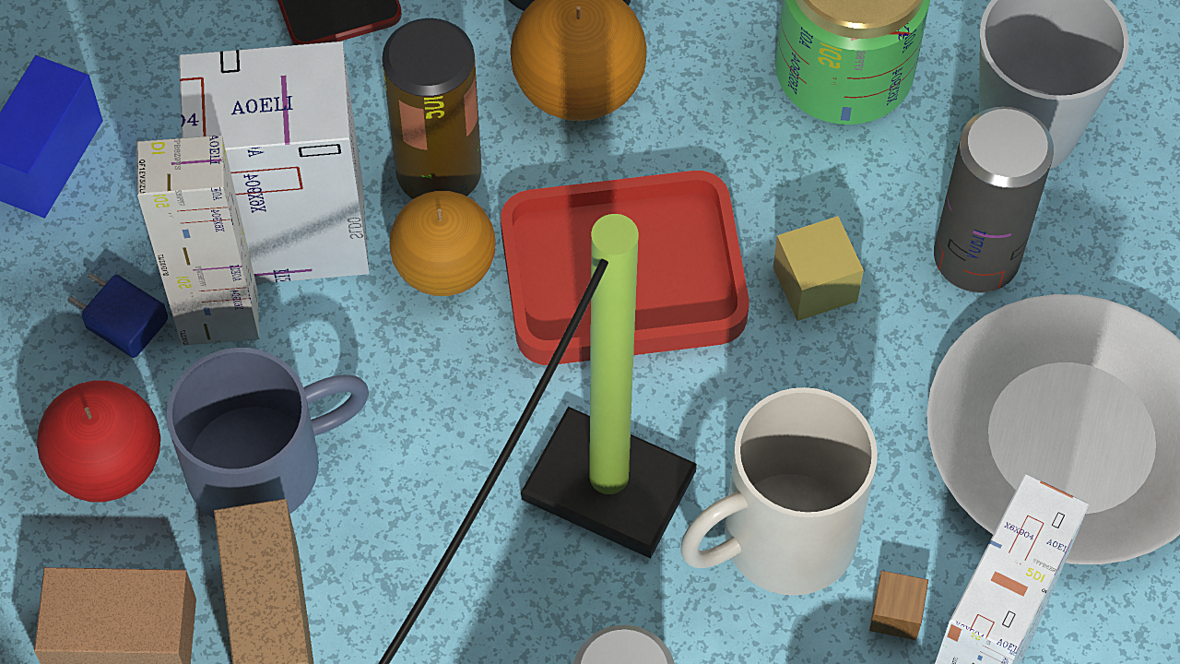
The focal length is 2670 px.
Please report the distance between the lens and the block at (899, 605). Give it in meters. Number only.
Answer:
1.49
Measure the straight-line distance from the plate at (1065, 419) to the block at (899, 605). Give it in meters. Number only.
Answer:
0.17
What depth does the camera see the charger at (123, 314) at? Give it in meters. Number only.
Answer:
1.58
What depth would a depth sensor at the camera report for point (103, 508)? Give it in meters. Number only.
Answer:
1.54
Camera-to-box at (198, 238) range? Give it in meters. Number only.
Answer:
1.48
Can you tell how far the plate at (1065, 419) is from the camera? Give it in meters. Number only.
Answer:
1.57
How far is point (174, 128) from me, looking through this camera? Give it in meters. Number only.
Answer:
1.66
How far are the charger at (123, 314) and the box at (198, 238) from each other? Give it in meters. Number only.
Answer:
0.12
